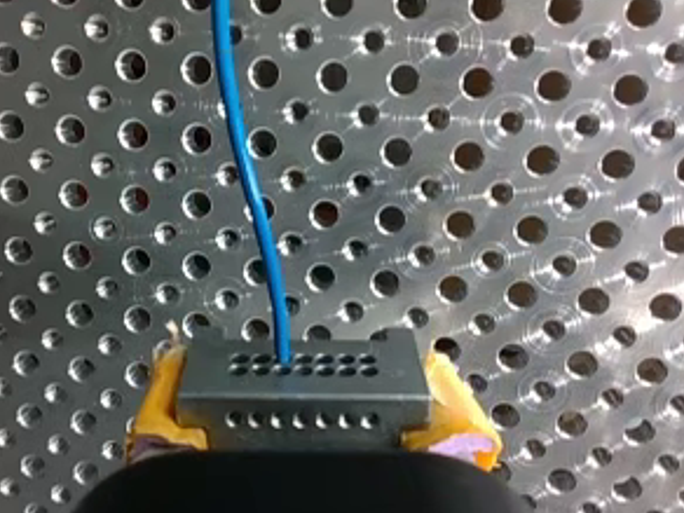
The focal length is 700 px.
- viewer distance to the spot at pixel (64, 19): 20.7 cm
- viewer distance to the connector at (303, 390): 11.3 cm
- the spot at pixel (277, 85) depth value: 20.6 cm
